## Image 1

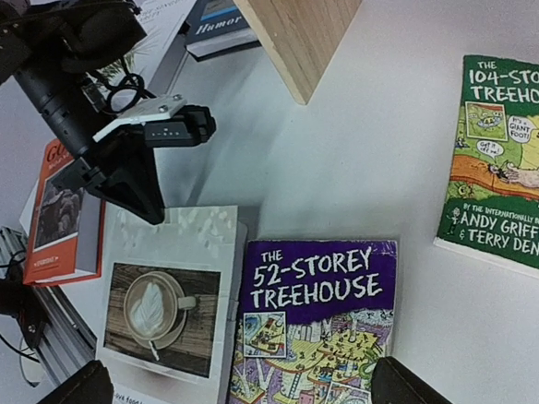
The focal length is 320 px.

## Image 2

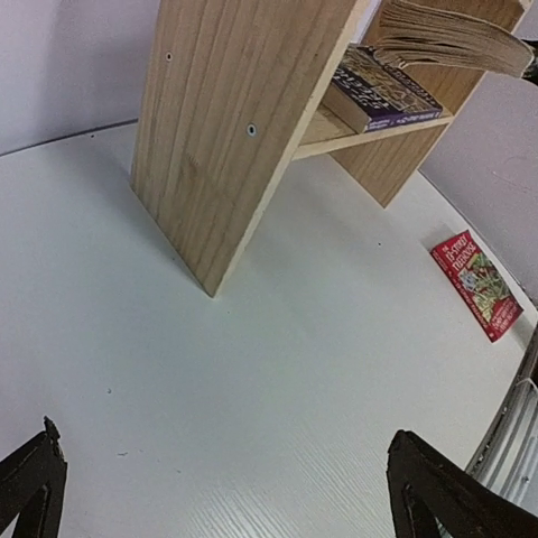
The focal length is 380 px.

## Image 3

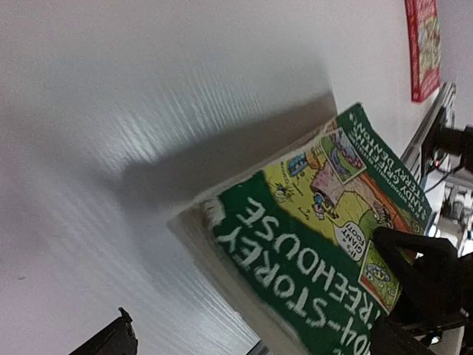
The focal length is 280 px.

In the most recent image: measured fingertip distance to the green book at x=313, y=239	0.076 m.
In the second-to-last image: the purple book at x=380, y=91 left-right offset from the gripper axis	Right by 0.158 m.
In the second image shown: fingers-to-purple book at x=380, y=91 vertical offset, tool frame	Up by 0.100 m.
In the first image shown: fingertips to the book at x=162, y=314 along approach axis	0.156 m.
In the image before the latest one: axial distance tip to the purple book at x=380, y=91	0.336 m.
